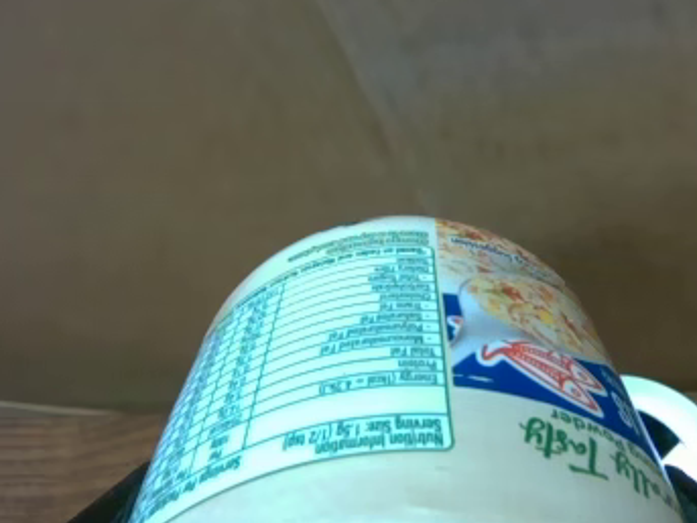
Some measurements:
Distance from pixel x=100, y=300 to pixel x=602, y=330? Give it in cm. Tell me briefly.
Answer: Taking depth into account, pixel x=602, y=330 and pixel x=100, y=300 are 19.8 centimetres apart.
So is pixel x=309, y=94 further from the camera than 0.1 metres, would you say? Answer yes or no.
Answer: Yes.
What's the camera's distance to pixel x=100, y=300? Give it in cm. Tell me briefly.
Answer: Pixel x=100, y=300 is at a depth of 28.3 centimetres.
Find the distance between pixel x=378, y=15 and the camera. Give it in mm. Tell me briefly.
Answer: Looking through the camera, pixel x=378, y=15 is about 150 millimetres away.
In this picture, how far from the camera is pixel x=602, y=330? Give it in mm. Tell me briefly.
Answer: The depth of pixel x=602, y=330 is 205 millimetres.
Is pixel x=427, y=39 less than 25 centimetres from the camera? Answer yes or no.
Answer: Yes.
